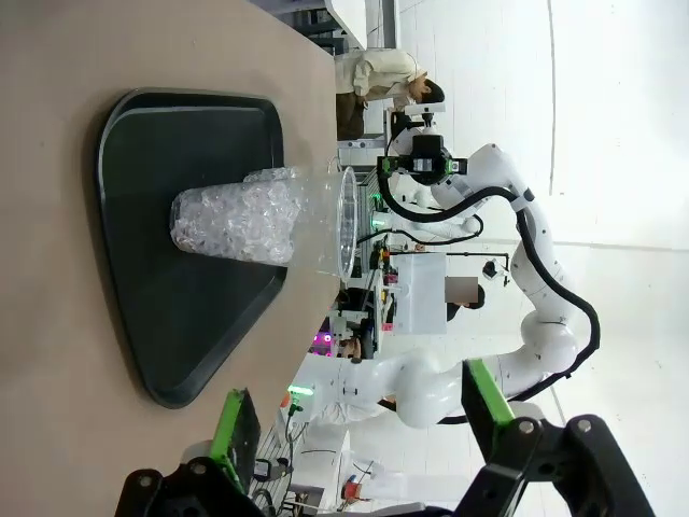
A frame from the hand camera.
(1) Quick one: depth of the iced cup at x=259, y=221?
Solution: 28.5 cm
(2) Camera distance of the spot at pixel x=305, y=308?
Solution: 72.3 cm
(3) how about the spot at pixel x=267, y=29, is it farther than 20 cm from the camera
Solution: Yes
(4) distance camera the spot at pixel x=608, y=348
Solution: 339.4 cm
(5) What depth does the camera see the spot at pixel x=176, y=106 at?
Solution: 29.9 cm
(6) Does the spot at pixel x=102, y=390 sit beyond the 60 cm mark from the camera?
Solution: No
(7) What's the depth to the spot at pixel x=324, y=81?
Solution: 75.8 cm
